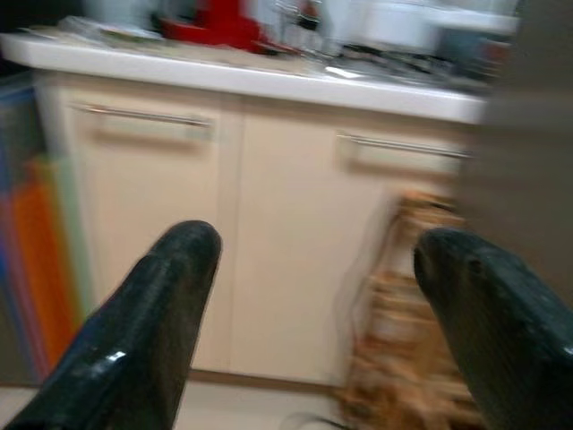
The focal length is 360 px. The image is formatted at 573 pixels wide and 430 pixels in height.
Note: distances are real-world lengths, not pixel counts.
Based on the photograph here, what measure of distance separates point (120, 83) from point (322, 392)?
850 millimetres

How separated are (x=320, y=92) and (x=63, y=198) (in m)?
0.49

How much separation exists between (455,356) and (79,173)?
68.3 centimetres

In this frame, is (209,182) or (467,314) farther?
(209,182)

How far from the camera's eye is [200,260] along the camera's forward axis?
0.285ft

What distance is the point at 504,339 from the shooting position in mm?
66

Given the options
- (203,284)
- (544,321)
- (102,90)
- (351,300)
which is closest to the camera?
(544,321)

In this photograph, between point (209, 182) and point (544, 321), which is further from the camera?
point (209, 182)

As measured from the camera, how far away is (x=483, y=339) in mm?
73

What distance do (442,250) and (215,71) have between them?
0.54 m

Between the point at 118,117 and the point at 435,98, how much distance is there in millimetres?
507

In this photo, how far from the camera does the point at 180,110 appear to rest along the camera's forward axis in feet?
1.93

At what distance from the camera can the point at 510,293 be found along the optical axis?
0.07m

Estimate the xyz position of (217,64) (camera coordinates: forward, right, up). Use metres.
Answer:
(0.550, -0.106, 0.224)

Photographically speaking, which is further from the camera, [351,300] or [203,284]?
[351,300]

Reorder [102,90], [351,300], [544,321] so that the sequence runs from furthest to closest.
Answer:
[351,300]
[102,90]
[544,321]

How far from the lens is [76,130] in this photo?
595 mm

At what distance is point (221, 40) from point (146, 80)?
38.6cm

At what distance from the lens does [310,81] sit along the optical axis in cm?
55.1

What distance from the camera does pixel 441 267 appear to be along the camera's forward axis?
0.294ft

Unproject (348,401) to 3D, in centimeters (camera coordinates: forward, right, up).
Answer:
(81.6, 14.2, -43.2)

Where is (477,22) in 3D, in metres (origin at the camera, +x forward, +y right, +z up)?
(0.840, 0.448, 0.441)

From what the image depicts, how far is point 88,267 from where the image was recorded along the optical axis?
2.371 ft
